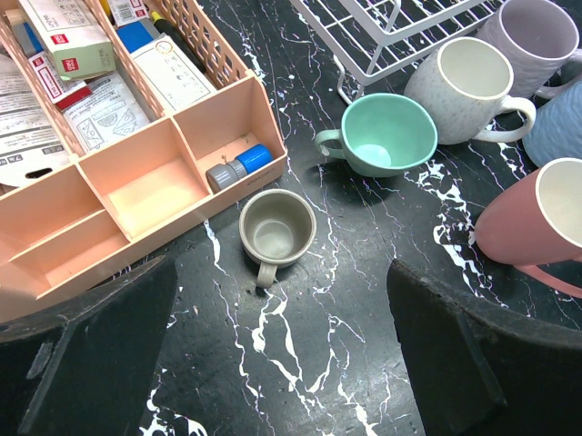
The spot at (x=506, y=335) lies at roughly 69 millimeters from the camera.
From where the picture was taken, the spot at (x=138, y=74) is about 311 millimeters away.
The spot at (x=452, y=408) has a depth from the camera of 90 millimeters.
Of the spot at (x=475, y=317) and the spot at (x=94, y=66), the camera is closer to the spot at (x=475, y=317).
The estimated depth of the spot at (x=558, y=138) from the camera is 378 millimeters.
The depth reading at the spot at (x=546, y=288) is 368 millimeters.
